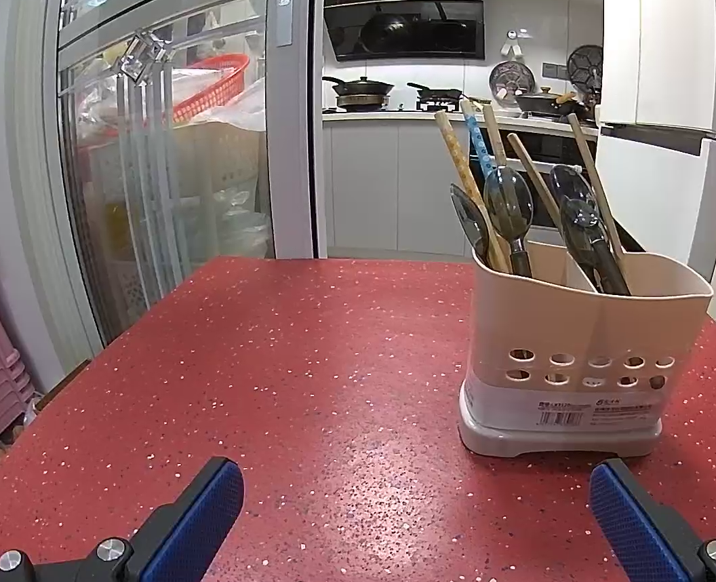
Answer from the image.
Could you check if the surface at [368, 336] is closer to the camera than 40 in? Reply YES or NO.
YES.
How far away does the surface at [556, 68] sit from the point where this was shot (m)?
1.929 m.
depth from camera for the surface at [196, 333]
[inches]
17.6 in.
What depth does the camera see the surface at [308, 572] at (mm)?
187 mm.
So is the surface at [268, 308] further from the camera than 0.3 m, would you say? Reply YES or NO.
YES.
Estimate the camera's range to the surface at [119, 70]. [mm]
651 mm.
